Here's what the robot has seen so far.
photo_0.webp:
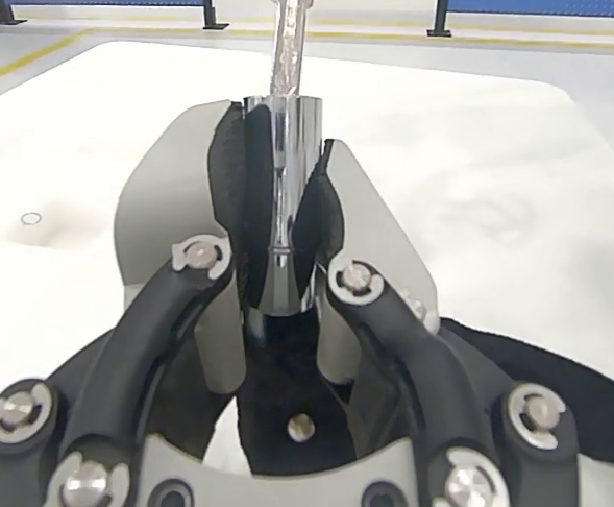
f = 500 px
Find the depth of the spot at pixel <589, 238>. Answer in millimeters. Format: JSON {"value_mm": 339}
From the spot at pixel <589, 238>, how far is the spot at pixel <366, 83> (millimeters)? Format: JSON {"value_mm": 307}
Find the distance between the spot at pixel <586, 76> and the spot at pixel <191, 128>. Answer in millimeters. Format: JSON {"value_mm": 2738}
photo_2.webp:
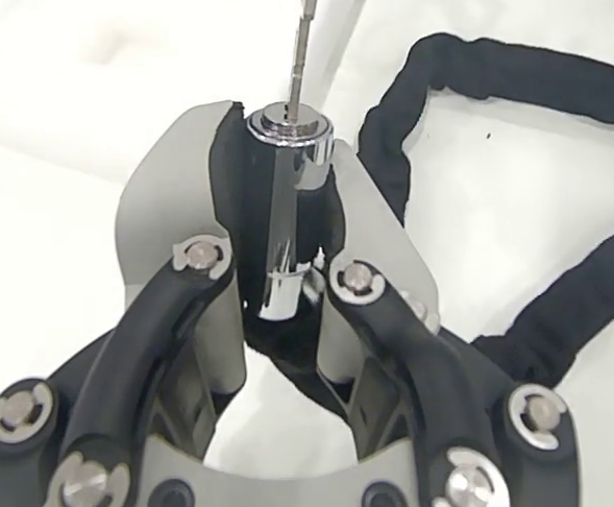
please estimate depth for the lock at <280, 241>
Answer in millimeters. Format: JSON {"value_mm": 112}
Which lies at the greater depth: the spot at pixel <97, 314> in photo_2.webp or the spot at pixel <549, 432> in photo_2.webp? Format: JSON {"value": "spot at pixel <97, 314> in photo_2.webp"}
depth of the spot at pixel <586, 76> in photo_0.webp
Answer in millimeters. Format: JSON {"value_mm": 2326}
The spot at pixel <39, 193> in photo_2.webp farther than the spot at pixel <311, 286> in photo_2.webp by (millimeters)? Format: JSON {"value_mm": 131}
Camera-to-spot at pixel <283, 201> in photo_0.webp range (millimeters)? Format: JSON {"value_mm": 112}
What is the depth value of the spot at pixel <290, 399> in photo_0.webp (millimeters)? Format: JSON {"value_mm": 120}
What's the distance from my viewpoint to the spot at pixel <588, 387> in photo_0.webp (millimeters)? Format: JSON {"value_mm": 222}
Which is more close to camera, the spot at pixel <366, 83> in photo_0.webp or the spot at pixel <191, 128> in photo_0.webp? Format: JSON {"value": "spot at pixel <191, 128> in photo_0.webp"}
